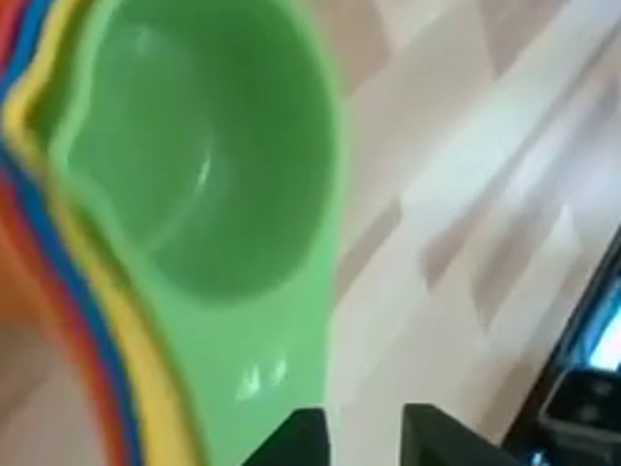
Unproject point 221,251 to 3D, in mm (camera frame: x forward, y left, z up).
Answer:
(182, 20, -5)

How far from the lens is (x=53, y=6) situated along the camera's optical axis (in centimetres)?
13.9

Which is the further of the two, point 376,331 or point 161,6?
point 376,331

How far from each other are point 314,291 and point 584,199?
378 millimetres

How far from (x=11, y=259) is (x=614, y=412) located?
0.339m

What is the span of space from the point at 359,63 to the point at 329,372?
12.0 centimetres

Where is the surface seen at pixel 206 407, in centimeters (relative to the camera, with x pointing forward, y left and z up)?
(16.7, 2.2, -3.7)

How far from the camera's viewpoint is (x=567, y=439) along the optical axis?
0.406 m

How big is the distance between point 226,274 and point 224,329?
1.4cm

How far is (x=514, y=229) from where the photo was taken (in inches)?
17.29

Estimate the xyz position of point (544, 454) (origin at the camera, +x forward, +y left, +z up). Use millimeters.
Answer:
(413, -121, -115)

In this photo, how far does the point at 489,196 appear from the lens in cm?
41.6

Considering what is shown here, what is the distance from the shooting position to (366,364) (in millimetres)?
332

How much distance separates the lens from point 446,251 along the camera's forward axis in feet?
1.255

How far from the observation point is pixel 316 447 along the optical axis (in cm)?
9.0

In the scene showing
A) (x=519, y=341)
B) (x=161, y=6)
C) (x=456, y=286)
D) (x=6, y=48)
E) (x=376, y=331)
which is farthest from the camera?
(x=519, y=341)

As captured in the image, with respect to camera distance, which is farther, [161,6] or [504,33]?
[504,33]

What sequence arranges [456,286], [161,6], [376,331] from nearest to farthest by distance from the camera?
1. [161,6]
2. [376,331]
3. [456,286]

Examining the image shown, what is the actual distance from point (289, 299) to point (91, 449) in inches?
3.22

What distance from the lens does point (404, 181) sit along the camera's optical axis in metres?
0.351

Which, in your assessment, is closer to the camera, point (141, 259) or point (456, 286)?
point (141, 259)

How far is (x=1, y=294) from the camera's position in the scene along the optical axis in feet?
0.572

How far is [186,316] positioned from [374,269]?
0.181 m
